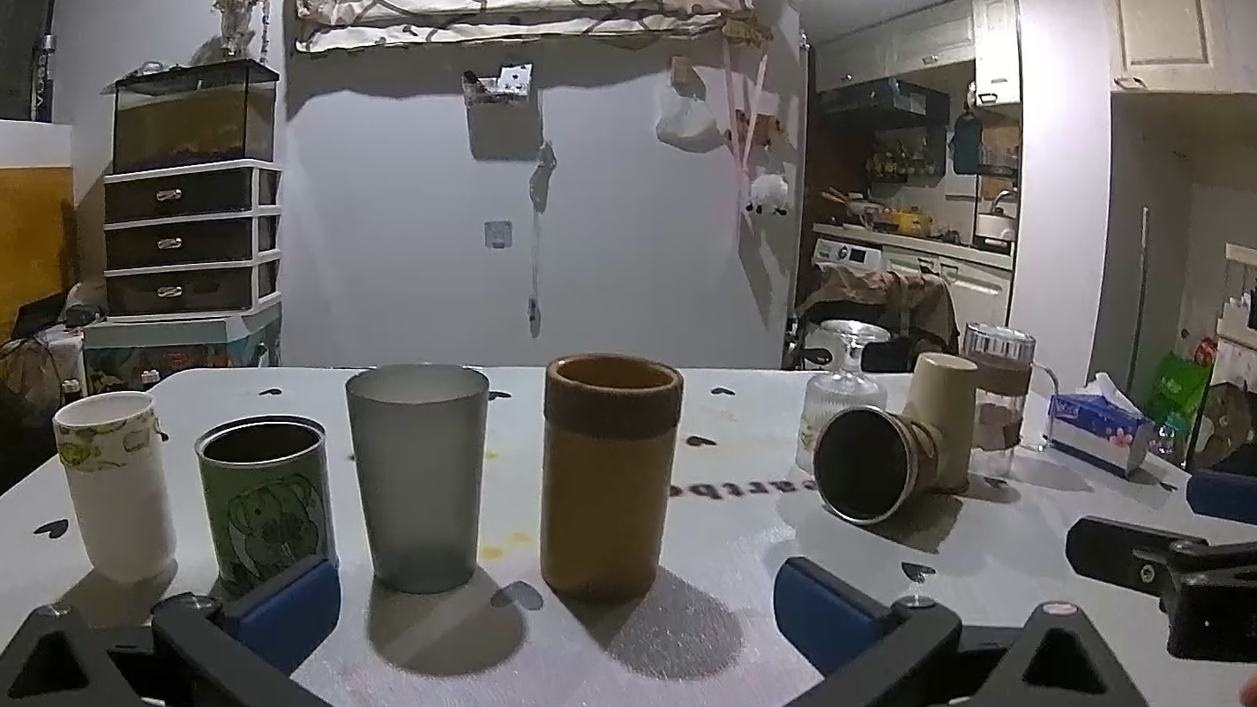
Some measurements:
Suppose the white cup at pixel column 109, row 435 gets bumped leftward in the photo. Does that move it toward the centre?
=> No.
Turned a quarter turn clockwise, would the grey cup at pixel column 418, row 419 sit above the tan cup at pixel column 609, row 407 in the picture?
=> Yes.
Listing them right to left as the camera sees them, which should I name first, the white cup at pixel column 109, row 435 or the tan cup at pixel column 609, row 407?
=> The tan cup.
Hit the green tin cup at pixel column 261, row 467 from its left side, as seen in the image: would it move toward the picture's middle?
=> Yes.
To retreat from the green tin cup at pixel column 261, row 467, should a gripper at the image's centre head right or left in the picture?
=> Right.
